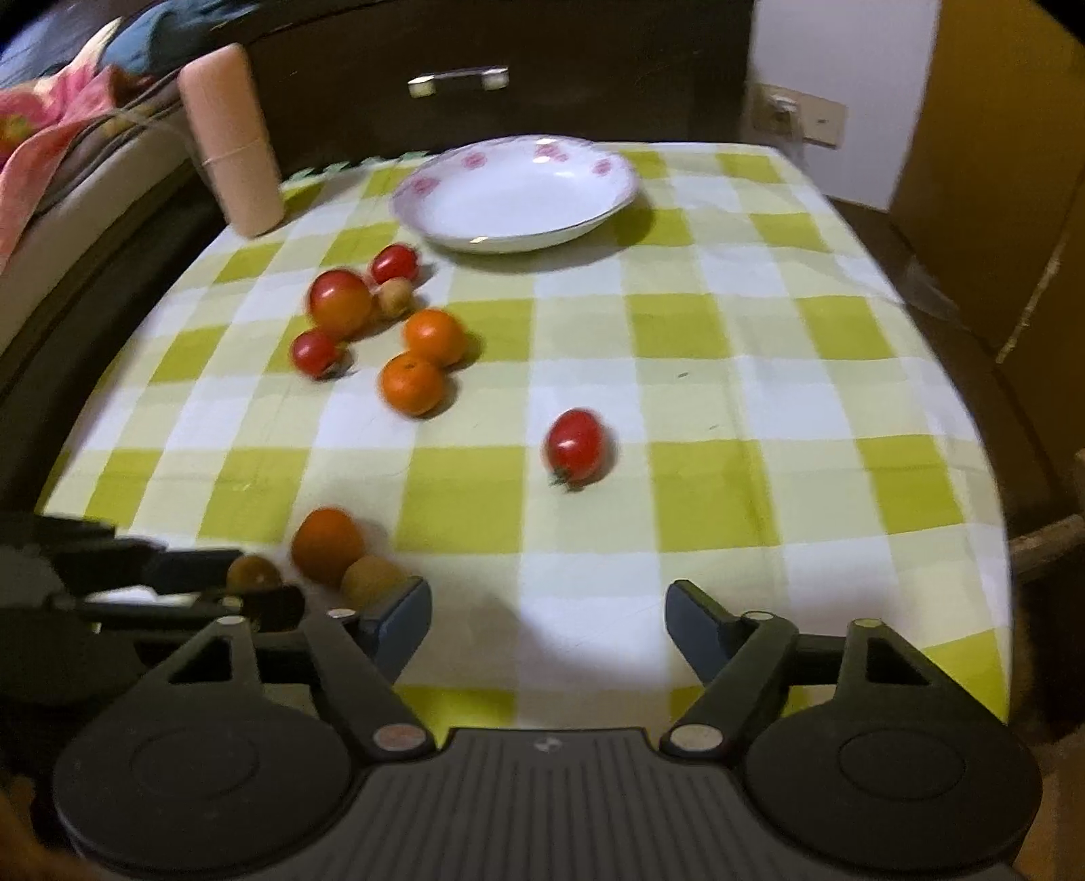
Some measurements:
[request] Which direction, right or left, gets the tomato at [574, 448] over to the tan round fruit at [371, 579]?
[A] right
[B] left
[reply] [B]
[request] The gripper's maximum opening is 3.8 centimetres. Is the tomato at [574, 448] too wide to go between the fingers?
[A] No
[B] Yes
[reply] [A]
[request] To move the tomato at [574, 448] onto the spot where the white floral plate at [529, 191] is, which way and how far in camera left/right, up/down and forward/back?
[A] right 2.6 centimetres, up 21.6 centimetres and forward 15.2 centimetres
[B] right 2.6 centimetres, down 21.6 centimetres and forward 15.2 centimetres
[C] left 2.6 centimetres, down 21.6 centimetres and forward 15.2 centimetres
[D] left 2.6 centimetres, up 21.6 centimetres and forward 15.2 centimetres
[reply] [D]
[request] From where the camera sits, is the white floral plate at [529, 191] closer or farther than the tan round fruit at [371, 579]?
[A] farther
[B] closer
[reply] [A]
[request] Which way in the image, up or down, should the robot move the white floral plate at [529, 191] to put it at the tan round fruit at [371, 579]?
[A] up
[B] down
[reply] [B]
